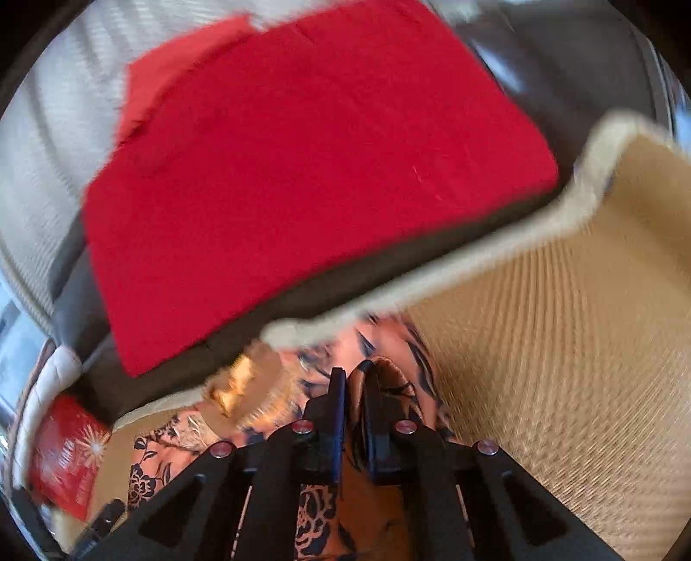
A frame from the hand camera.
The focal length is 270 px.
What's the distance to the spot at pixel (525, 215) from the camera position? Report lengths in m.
0.294 meters
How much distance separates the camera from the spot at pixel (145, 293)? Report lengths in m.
0.363 meters
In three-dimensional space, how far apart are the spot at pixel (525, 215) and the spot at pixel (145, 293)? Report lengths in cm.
61.3 centimeters
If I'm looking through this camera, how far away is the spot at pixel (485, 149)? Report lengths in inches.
11.2 inches
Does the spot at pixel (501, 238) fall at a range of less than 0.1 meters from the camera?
no
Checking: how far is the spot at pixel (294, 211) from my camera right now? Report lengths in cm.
31.6 centimeters
